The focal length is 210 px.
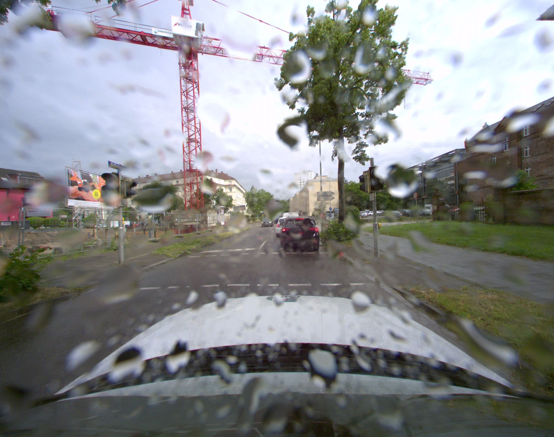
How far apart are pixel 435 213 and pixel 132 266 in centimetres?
2447

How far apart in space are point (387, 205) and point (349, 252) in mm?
77279

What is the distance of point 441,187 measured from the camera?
67.0ft

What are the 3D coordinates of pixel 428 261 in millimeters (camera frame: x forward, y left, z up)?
(5610, -4005, -1189)

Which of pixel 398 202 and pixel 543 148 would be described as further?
pixel 398 202

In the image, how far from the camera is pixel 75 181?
1124 cm

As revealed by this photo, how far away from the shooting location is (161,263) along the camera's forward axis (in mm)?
7937

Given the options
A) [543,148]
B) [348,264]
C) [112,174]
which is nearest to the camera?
[112,174]

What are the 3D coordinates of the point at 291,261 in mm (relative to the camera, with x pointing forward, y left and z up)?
(8914, -474, -1861)

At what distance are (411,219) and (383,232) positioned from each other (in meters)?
20.7

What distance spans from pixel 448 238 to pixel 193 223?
89.3 feet

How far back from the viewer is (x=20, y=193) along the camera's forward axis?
141 feet

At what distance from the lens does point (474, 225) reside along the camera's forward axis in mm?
13263

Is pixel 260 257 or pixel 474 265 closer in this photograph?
pixel 474 265

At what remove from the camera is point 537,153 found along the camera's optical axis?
3738cm

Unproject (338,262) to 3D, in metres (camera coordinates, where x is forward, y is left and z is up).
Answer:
(10.54, -2.90, -2.25)

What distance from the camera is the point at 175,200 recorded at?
45477 millimetres

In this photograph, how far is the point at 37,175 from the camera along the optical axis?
48721mm

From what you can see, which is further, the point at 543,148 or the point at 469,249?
the point at 543,148

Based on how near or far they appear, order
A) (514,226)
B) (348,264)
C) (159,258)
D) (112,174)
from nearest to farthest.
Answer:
(112,174) → (159,258) → (348,264) → (514,226)

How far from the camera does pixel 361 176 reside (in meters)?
7.12

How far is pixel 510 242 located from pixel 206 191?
3923cm

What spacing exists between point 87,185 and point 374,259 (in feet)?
50.5
